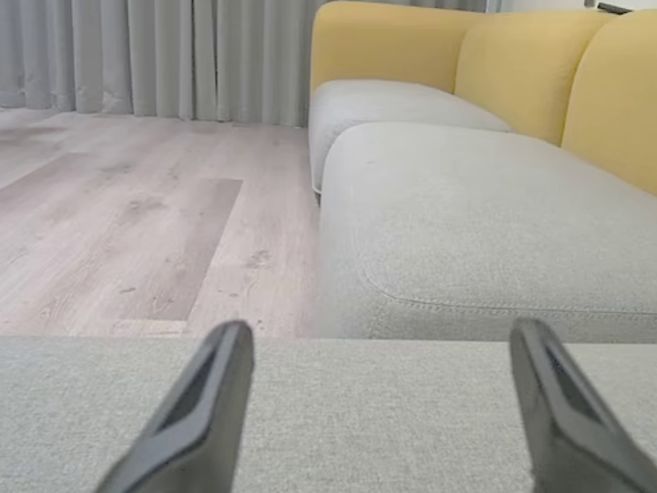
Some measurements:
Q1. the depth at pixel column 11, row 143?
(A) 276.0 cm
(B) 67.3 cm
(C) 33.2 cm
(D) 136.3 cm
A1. (A)

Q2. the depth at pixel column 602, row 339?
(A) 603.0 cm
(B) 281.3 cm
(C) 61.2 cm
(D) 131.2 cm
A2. (C)

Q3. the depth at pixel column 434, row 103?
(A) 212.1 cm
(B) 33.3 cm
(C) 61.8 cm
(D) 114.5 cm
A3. (A)

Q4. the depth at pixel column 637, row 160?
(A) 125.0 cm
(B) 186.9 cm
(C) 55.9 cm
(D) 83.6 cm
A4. (A)

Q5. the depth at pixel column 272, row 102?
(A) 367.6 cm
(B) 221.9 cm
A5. (A)

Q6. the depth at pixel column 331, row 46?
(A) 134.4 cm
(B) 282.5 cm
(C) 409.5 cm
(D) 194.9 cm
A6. (B)

